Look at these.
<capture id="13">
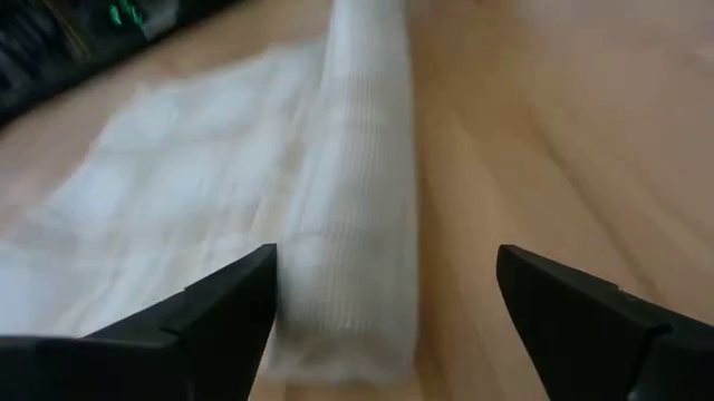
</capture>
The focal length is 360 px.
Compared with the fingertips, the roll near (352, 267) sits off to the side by 1.2 cm to the left.
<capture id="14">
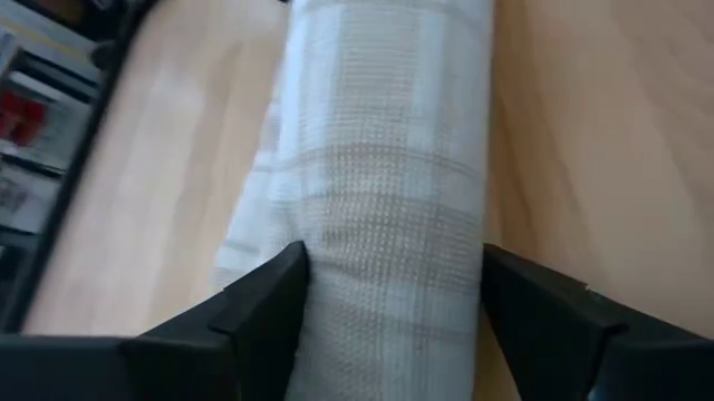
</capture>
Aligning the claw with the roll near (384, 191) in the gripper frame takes 0.4 cm to the left and 2.5 cm up.
